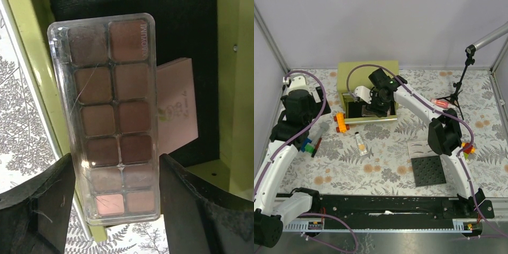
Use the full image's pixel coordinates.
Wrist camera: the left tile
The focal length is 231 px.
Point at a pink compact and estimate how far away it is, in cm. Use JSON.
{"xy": [178, 105], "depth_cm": 18.7}
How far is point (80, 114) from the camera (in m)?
0.13
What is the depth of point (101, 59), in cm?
11.7
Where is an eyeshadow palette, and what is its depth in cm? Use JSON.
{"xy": [111, 118], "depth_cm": 13.0}
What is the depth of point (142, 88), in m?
0.12
